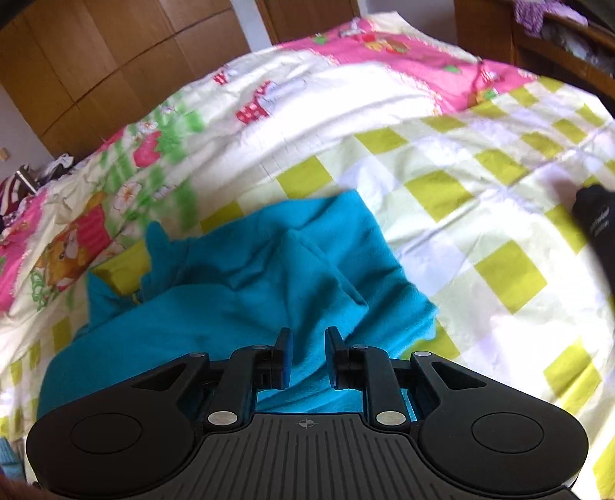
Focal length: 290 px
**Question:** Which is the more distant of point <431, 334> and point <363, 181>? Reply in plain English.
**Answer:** Between point <431, 334> and point <363, 181>, the object deeper in the scene is point <363, 181>.

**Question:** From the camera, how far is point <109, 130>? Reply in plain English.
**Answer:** The depth of point <109, 130> is 60.0 inches.

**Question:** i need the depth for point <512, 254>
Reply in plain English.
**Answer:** The camera sees point <512, 254> at a depth of 8.3 inches.

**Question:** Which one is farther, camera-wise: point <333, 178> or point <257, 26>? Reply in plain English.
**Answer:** Depth comparison of point <333, 178> and point <257, 26>: the farther is point <257, 26>.

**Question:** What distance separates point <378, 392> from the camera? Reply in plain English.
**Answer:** The camera is separated from point <378, 392> by 2.7 inches.

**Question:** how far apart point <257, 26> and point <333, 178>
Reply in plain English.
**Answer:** As the crow flies, point <257, 26> to point <333, 178> is 95.0 inches.

